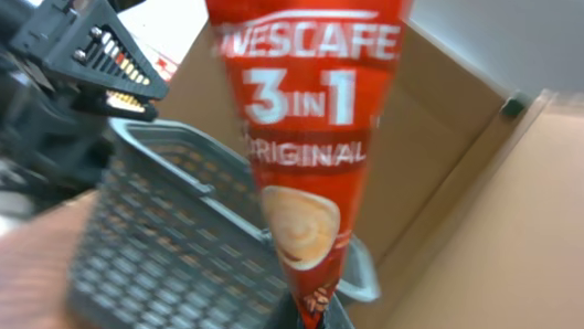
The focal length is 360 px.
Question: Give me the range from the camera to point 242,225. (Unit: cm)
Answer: about 44.1 cm

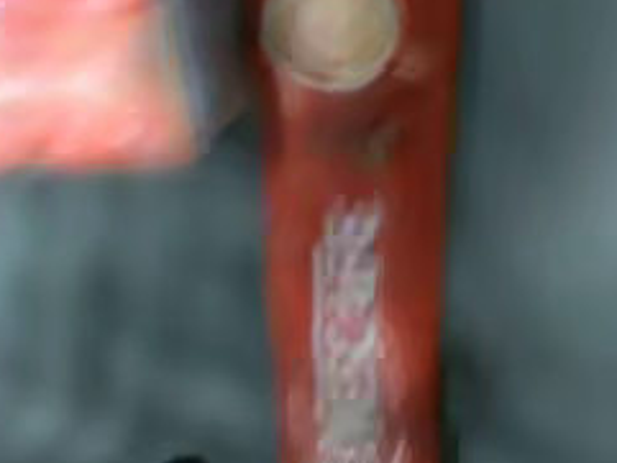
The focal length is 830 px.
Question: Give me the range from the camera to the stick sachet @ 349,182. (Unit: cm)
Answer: about 12.2 cm

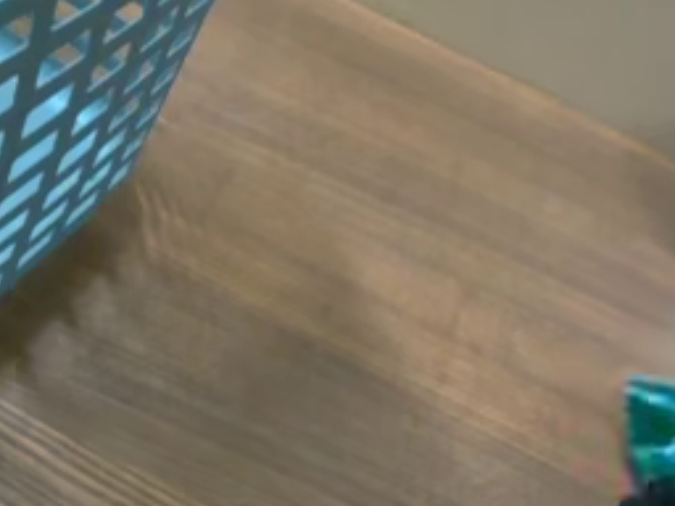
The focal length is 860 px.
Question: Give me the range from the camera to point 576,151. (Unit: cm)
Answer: about 72.5 cm

